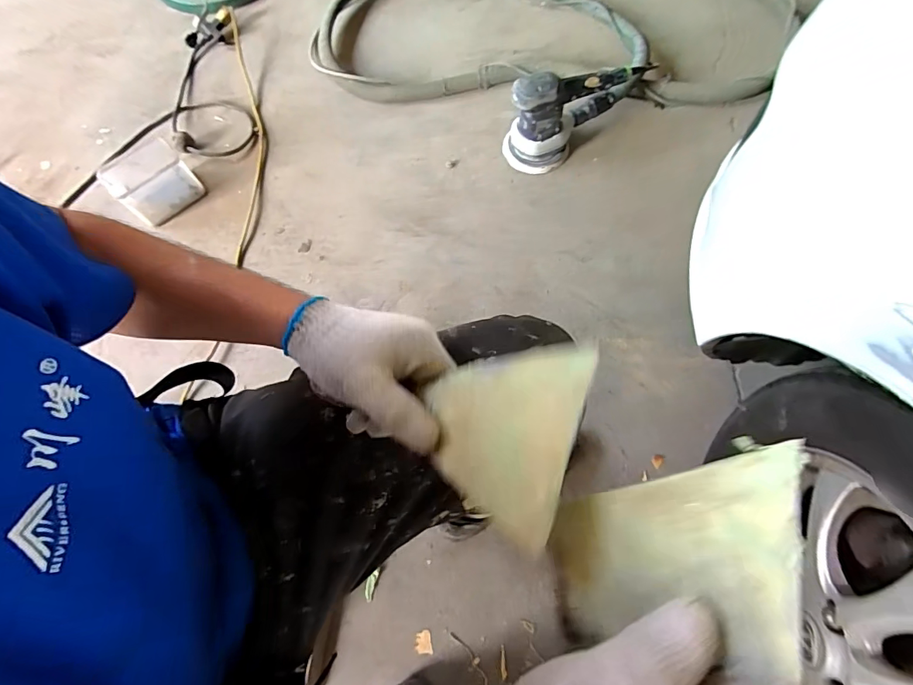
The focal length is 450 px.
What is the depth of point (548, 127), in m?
0.880
